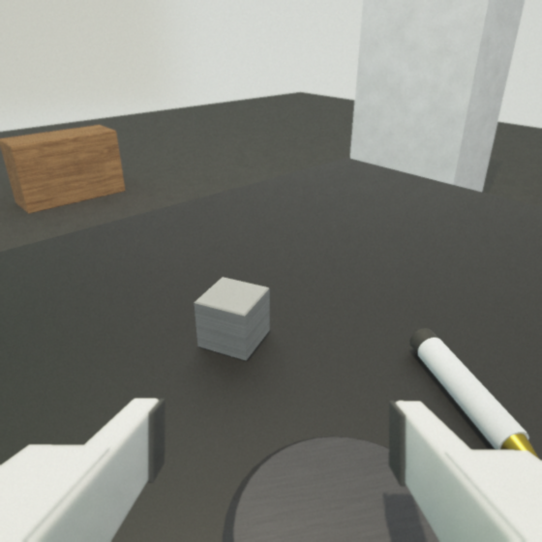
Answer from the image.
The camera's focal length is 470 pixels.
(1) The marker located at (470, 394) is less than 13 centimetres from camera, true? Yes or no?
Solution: no
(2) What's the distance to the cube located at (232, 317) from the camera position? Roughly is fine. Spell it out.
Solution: twenty-eight centimetres
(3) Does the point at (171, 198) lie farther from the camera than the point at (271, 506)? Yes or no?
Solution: yes
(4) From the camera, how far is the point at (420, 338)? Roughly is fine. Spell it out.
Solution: twenty-eight centimetres
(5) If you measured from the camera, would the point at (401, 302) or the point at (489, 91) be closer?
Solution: the point at (401, 302)
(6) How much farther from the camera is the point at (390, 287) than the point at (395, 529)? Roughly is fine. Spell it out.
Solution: twenty-one centimetres
